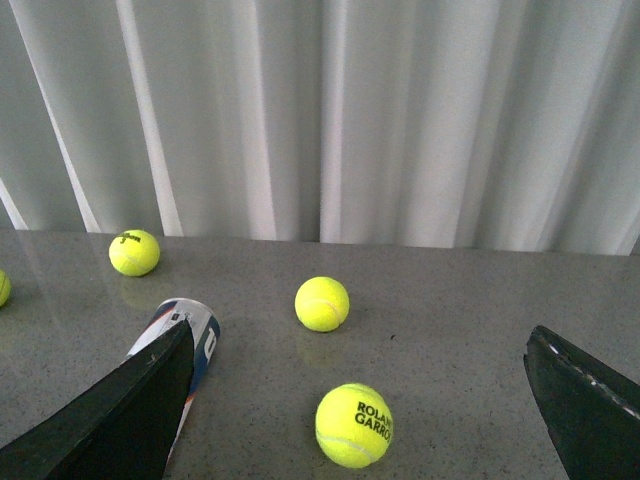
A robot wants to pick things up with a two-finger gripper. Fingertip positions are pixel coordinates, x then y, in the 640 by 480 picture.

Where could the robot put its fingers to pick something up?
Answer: [[289, 307], [354, 305]]

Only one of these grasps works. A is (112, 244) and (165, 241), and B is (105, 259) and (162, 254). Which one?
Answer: B

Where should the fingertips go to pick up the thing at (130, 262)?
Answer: [[102, 261], [166, 247]]

